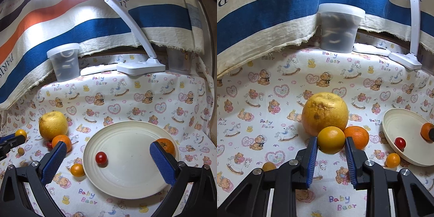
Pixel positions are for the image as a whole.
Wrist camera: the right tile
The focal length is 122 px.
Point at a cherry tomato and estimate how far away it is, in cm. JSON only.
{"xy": [400, 143], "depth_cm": 21.5}
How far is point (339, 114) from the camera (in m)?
0.20
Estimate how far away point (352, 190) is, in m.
0.15
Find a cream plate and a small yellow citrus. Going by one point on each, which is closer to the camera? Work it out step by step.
Cream plate: pixel (396, 122), depth ≈ 29.4 cm
Small yellow citrus: pixel (331, 142), depth ≈ 11.3 cm
Comparison: 11.3 < 29.4
Closer: small yellow citrus
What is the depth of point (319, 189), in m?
0.15
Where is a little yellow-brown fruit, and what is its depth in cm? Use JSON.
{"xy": [268, 166], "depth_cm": 14.7}
